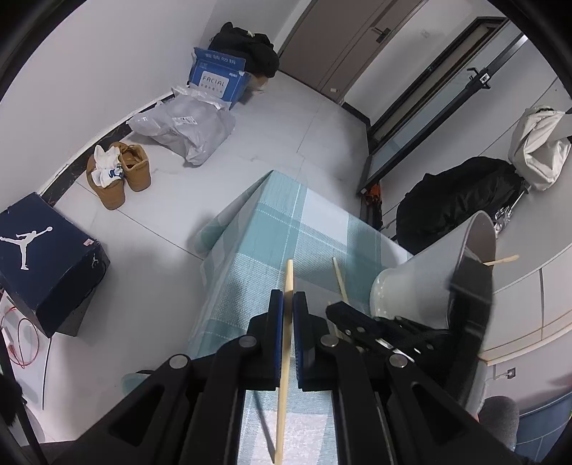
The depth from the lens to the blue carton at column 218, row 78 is 0.893 m.
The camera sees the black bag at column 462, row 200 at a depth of 0.454 m.
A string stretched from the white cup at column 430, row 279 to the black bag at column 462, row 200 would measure 0.449 m.
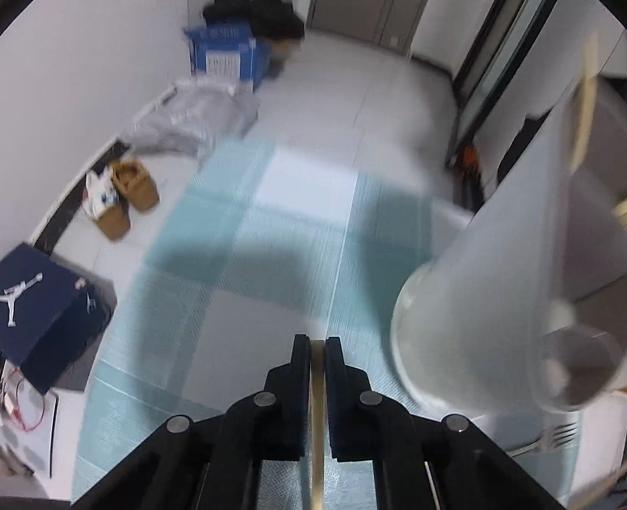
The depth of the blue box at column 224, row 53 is 0.860 m.
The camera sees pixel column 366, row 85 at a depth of 1.275 m.
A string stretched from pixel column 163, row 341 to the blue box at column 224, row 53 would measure 1.153 m.
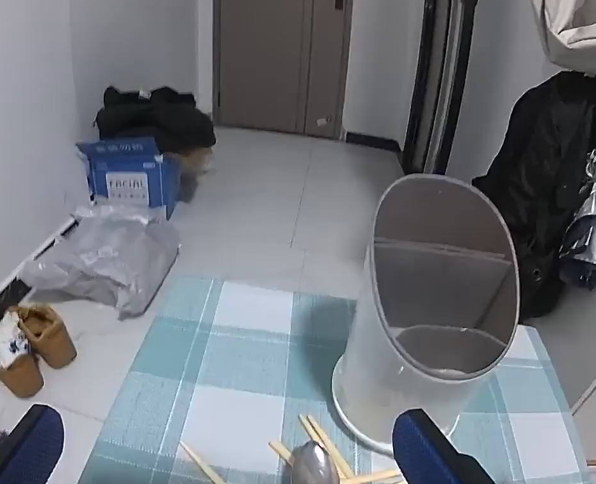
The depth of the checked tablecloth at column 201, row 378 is 0.302 m.
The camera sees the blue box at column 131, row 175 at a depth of 1.243 m.
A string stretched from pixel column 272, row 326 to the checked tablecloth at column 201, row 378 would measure 0.091 m.
